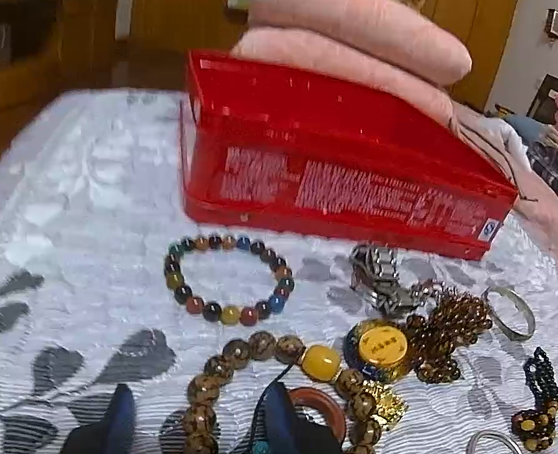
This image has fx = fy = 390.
Question: In terms of distance to the camera, which is greater: point (127, 88) or point (211, 379)?
Answer: point (127, 88)

Question: How far back from the lens is point (87, 185)?
Answer: 22.2 cm

Question: How far does point (402, 28) lie from the point of view of this shot?
Answer: 89.3 cm

Question: I'd like the distance from the camera to point (165, 69).
Answer: 271.8 cm

Question: Say whether point (102, 351) sits closer to the lens than point (476, 110) does.
Answer: yes

Question: Give the 3D distance separating point (165, 69) and point (402, 28).
Answer: 227.8 cm

